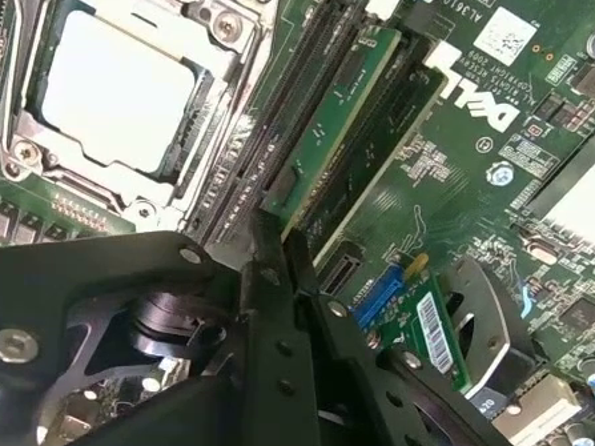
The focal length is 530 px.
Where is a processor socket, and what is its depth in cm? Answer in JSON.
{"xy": [135, 73], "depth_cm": 16.3}
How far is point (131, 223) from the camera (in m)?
0.200
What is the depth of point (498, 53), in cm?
15.2
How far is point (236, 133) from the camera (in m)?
0.174
